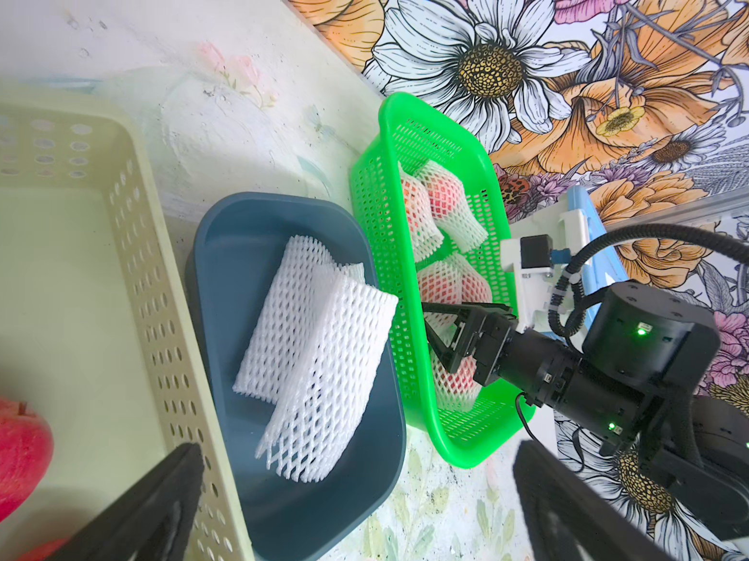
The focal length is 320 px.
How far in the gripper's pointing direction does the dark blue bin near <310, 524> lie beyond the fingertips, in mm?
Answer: about 77 mm
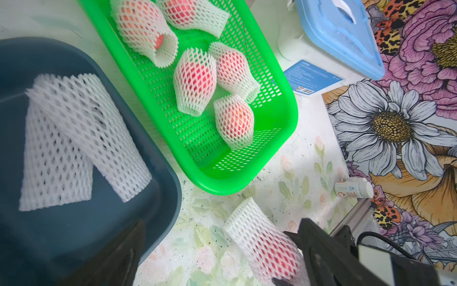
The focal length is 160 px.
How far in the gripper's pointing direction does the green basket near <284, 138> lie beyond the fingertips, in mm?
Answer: about 187 mm
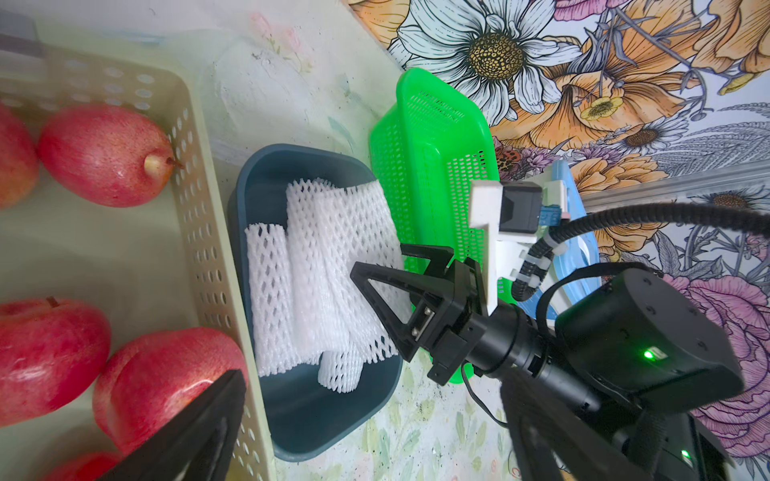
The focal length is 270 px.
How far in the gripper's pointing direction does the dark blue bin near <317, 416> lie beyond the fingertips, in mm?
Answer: about 93 mm
